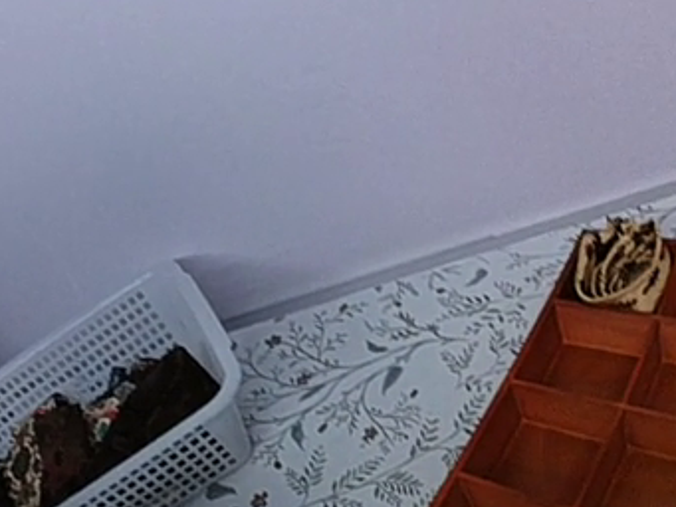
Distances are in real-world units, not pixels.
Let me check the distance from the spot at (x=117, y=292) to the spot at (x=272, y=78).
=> about 279 mm
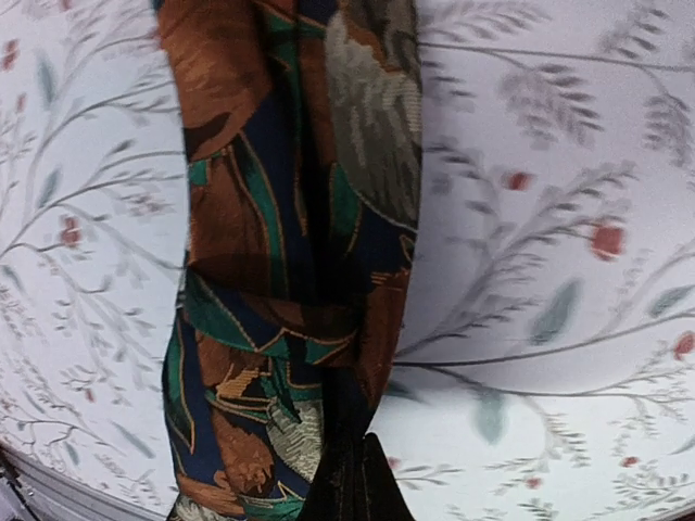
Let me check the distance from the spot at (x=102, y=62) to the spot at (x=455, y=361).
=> about 155 mm
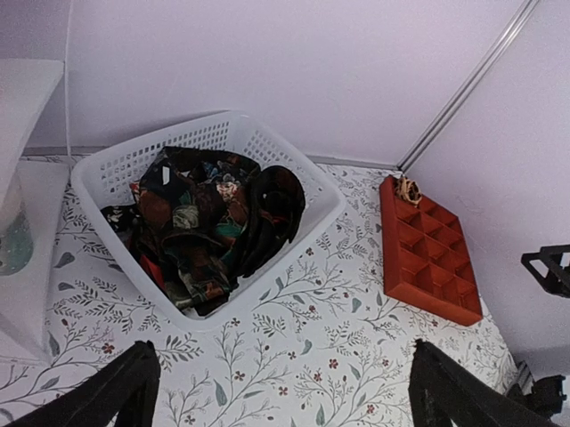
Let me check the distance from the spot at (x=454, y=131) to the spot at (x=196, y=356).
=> about 886 mm
